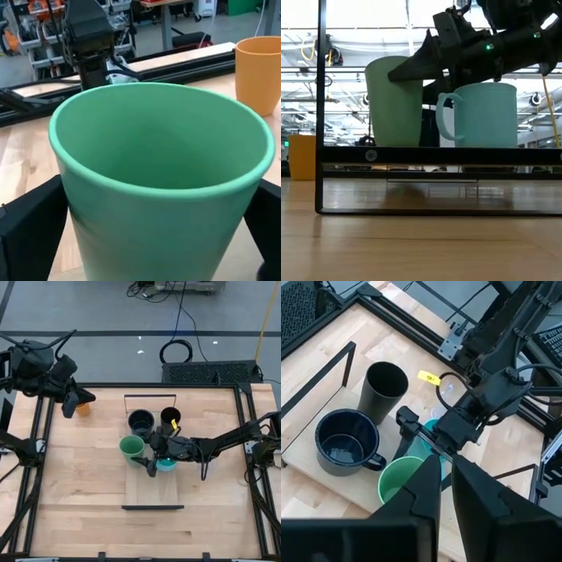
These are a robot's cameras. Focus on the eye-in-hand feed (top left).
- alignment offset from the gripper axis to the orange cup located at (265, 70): Right by 171mm; up by 27mm
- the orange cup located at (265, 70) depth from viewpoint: 334mm
